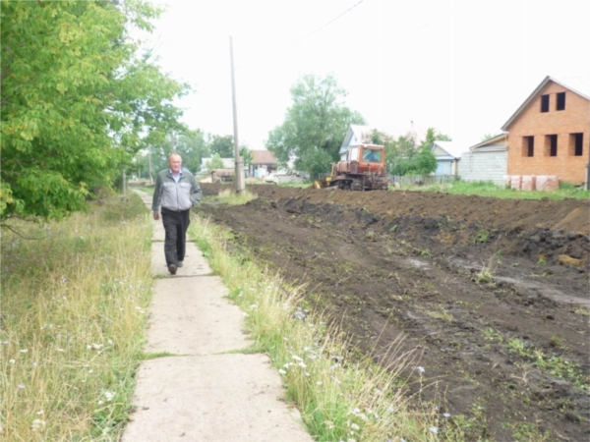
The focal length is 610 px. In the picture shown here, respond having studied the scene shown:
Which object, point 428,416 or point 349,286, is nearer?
point 428,416

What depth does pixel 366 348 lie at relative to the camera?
6312mm

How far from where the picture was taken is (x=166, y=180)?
9.09m

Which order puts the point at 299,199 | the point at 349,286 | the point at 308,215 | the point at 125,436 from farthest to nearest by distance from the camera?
the point at 299,199, the point at 308,215, the point at 349,286, the point at 125,436

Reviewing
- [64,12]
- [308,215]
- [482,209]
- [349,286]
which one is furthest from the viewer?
[308,215]

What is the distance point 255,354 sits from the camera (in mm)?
5133

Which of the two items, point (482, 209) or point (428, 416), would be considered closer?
point (428, 416)

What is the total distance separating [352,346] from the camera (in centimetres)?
626

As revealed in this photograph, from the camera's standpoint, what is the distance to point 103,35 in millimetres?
7832

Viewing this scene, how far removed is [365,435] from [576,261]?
10.0 meters

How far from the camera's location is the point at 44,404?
12.7ft

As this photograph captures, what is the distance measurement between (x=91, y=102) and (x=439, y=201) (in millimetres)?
14238

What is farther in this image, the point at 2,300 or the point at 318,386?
the point at 2,300

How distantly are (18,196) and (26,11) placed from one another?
7.77 ft

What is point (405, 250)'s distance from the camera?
14945 mm

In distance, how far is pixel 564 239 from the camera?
43.6 feet

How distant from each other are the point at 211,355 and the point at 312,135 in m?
56.3

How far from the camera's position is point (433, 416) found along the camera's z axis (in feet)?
15.5

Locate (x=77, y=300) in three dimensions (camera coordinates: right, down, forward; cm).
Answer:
(-234, 85, 657)

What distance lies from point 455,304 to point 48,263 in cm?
635

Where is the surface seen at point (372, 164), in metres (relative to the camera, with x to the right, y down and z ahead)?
(4.19, -3.07, 33.22)

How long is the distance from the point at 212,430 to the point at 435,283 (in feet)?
24.6

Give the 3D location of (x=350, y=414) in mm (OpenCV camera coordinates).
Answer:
(343, 1193, 3775)
